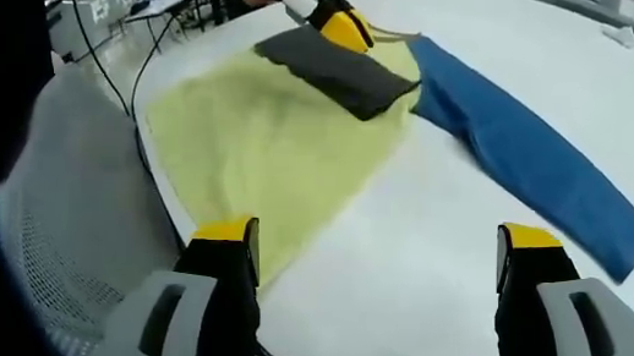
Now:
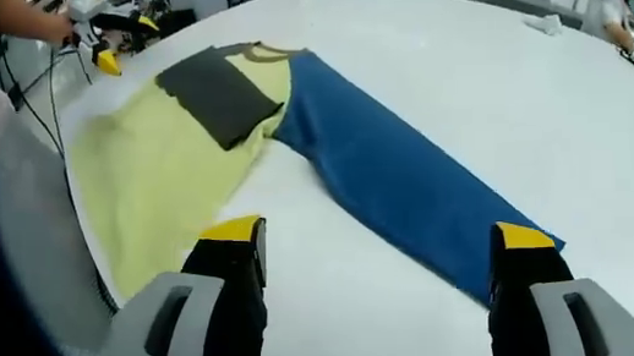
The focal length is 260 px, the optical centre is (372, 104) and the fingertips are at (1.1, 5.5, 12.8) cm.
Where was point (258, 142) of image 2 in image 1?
[405, 116]
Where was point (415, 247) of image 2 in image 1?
[559, 220]
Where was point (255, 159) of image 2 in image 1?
[403, 131]
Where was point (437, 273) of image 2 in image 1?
[576, 243]
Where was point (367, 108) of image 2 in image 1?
[498, 95]
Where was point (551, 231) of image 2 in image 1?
out of view
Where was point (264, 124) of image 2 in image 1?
[404, 99]
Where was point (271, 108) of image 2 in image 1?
[406, 85]
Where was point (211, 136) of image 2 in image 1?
[341, 106]
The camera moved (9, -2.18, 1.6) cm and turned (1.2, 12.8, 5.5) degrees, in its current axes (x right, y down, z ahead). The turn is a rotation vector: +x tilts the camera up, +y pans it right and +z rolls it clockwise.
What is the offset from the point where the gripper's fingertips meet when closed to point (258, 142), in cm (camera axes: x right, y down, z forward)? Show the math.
Same point in image 1: (405, 116)
Lens distortion: too large to triangulate
Estimated depth: about 24.0 cm
Right of the camera: about -11.3 cm
Down from the camera: about 3.8 cm
From the fingertips = (right, down, depth) - fingertips = (-11.3, 3.8, 24.0) - (1.1, 5.5, 12.8) = (-12.4, -1.7, 11.2) cm
Between the fingers? no
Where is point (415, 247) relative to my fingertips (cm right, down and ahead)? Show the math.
Same point in image 1: (559, 220)
Lens distortion: too large to triangulate
Estimated depth: about 16.8 cm
Right of the camera: about 3.2 cm
Down from the camera: about 10.5 cm
From the fingertips = (right, down, depth) - fingertips = (3.2, 10.5, 16.8) - (1.1, 5.5, 12.8) = (2.1, 5.0, 4.0) cm
Between the fingers? no
